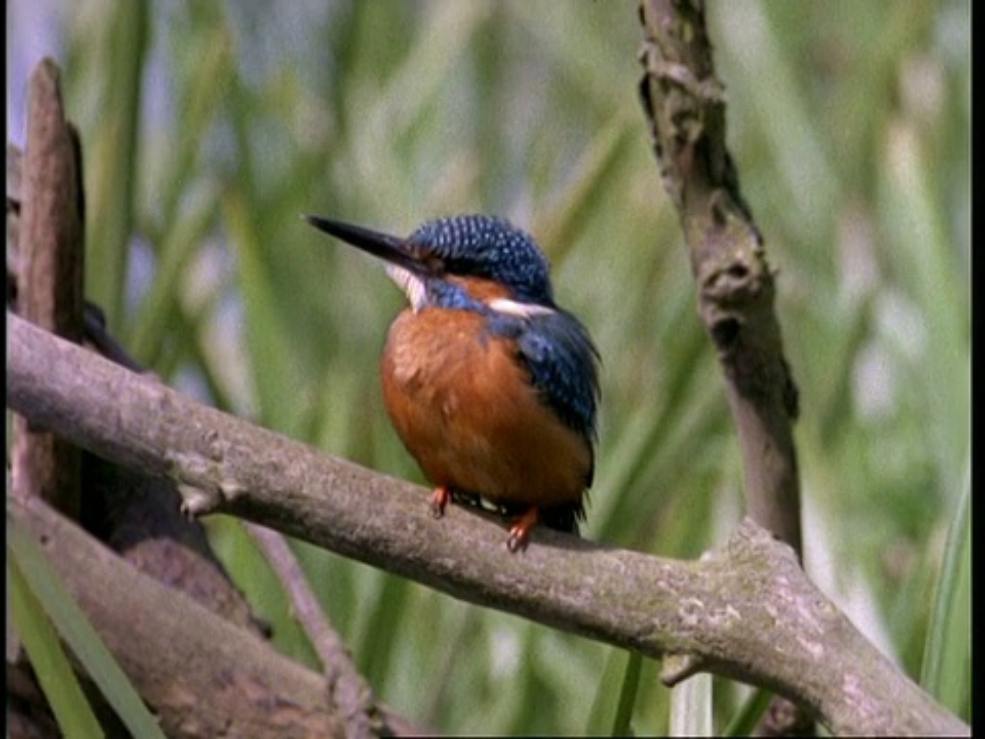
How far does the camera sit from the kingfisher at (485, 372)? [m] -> Around 0.846 metres
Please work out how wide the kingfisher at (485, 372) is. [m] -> Around 0.060 metres
